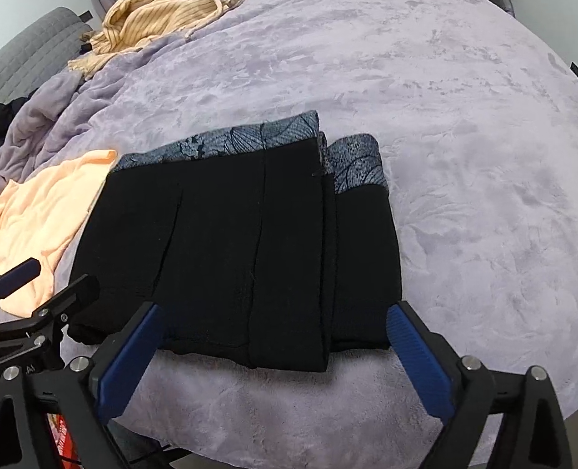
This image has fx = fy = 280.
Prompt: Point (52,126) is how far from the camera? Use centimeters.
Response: 53.5

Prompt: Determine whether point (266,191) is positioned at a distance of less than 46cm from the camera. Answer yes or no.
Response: Yes.

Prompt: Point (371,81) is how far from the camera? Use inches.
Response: 12.3

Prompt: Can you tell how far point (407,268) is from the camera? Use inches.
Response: 7.8

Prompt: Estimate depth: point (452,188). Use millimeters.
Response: 219

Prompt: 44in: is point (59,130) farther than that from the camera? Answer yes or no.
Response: No.

